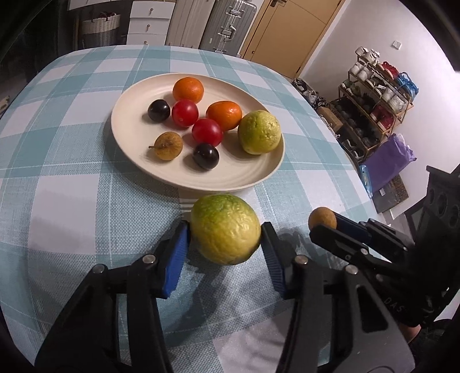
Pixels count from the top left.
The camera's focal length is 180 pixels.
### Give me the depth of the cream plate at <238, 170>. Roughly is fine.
8in

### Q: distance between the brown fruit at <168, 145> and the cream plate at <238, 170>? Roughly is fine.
3in

